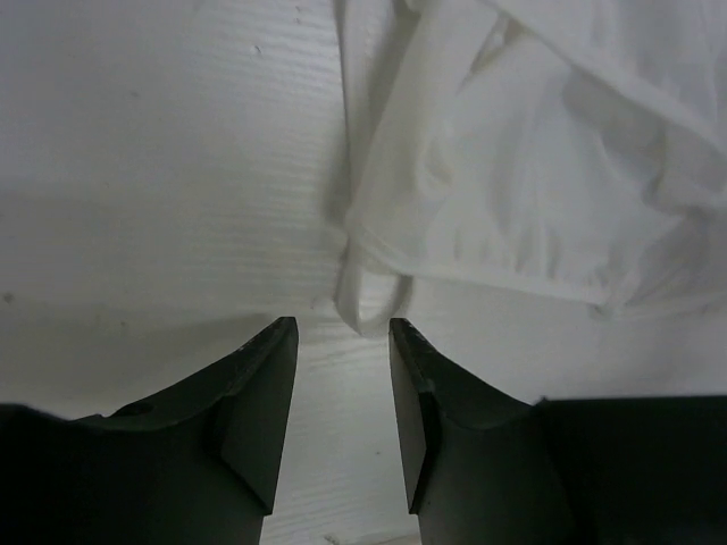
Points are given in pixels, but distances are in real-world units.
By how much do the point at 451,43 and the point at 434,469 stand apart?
14.8 centimetres

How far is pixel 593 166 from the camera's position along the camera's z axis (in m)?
0.202

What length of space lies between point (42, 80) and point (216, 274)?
7.1cm

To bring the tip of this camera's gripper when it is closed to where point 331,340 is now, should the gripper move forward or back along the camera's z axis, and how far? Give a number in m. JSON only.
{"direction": "forward", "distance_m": 0.024}

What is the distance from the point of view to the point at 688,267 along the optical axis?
252 mm

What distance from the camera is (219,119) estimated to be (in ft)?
0.446

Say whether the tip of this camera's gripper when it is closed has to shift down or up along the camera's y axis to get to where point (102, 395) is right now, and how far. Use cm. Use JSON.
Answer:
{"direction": "down", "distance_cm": 2.2}

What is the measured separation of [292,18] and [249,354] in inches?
4.05

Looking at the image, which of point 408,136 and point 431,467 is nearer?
point 431,467

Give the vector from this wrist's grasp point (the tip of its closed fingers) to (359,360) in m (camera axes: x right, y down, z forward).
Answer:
(0.007, 0.017, 0.031)

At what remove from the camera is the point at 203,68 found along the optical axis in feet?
0.427

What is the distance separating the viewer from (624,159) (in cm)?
20.8

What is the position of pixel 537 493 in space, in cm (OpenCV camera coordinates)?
(1.5, 1.8, 3.7)

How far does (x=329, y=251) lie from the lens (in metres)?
0.163

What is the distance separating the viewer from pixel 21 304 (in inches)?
5.08

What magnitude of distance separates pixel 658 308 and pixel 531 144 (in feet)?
0.462

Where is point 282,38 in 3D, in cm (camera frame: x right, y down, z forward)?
(-2.3, -7.5, 13.6)

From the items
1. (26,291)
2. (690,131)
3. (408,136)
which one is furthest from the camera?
(690,131)

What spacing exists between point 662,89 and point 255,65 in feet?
0.623

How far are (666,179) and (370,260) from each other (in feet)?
0.551

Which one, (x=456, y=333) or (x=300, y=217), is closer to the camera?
(x=300, y=217)

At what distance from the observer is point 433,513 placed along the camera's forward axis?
0.230ft

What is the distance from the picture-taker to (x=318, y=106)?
5.76 inches

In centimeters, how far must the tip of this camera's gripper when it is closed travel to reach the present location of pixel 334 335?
2.5

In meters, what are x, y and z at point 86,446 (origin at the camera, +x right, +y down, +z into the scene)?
(-0.025, 0.016, 0.042)

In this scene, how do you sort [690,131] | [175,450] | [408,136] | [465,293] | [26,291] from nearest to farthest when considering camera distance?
[175,450], [26,291], [408,136], [465,293], [690,131]

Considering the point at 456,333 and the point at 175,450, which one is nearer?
the point at 175,450
